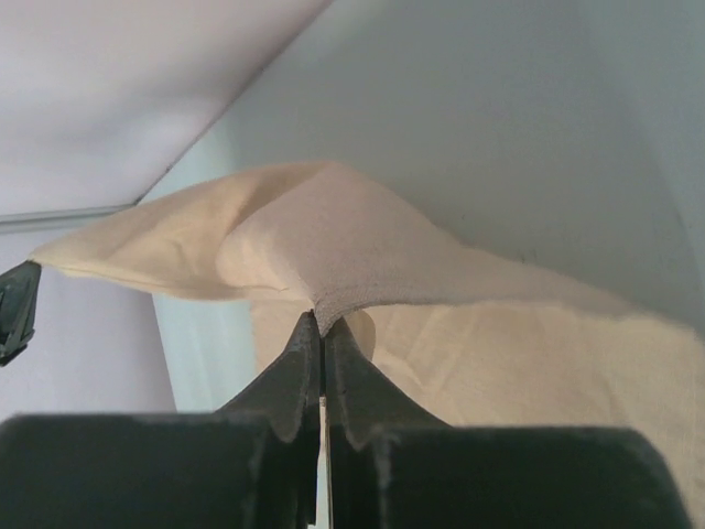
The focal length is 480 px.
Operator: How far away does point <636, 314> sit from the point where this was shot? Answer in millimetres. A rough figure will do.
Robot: 267
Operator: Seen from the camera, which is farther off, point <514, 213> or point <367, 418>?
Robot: point <514, 213>
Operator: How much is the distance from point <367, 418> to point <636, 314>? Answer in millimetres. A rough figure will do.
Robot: 248
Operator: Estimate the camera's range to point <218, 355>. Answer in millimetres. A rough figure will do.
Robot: 732
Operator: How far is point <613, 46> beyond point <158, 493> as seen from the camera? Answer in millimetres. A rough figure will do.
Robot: 226
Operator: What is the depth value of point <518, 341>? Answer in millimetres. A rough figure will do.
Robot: 326
